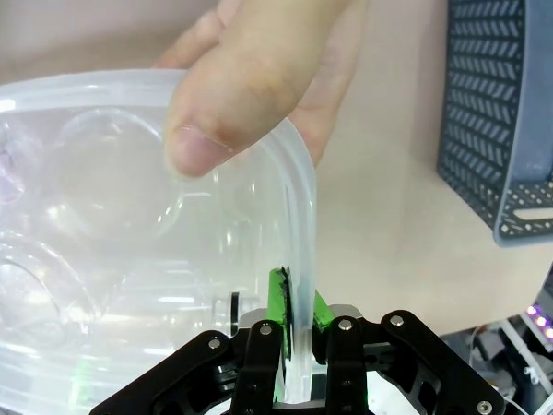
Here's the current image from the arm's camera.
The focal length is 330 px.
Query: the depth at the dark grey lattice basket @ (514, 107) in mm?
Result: 196 millimetres
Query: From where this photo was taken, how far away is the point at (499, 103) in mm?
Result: 215 millimetres
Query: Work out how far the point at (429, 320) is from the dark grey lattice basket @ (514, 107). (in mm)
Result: 349 millimetres
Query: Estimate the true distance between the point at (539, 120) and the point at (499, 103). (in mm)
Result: 180 millimetres
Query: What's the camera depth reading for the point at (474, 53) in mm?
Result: 241 millimetres
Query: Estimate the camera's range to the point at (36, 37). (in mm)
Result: 237 millimetres
